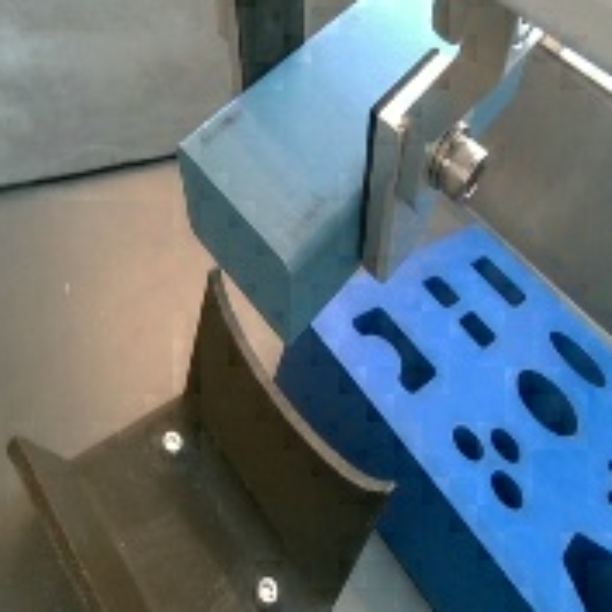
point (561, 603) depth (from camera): 0.26m
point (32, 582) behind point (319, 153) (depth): 0.10m
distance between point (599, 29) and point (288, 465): 0.22m
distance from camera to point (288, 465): 0.26m
